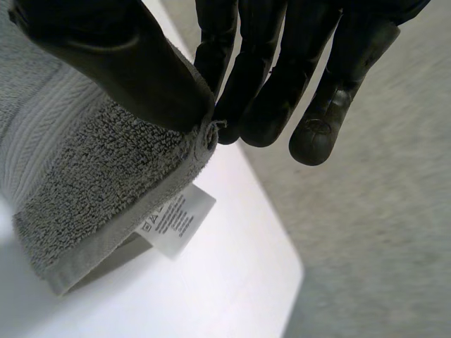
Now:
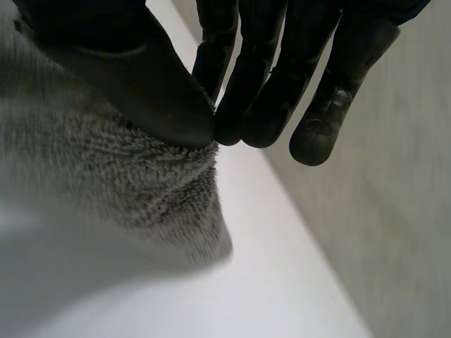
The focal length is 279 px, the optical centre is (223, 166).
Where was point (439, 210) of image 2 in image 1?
[338, 166]
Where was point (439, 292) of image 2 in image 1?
[333, 231]
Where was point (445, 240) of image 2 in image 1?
[340, 191]
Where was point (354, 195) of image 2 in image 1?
[277, 153]
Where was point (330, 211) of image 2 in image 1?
[258, 166]
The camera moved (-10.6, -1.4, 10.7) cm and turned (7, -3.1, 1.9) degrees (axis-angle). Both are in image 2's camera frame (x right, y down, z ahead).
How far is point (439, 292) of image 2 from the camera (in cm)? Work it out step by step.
Same point in image 1: (333, 231)
Lens distortion: small
Corrected for the turn = (333, 231) rotated by (-7, 3.1, -1.9) degrees = (358, 266)
Shift in x = 358 − 439 = -81 px
Pixels from centre = 358 − 223 = 135 px
Depth = (focal length × move right − pixels from centre × move ahead) ÷ shift = (279 × (-10.6) − 135 × 10.7) ÷ (-81) = (-2957.4 − 1444.5) ÷ (-81) = -4401.9 ÷ (-81) = 54.3 cm
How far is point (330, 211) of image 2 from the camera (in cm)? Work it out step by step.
Same point in image 1: (258, 166)
Lens distortion: small
Corrected for the turn = (258, 166) rotated by (-7, 3.1, -1.9) degrees = (274, 199)
Shift in x = 274 − 330 = -56 px
Pixels from centre = 274 − 223 = 51 px
Depth = (focal length × move right − pixels from centre × move ahead) ÷ shift = (279 × (-10.6) − 51 × 10.7) ÷ (-56) = (-2957.4 − 545.7) ÷ (-56) = -3503.1 ÷ (-56) = 62.6 cm
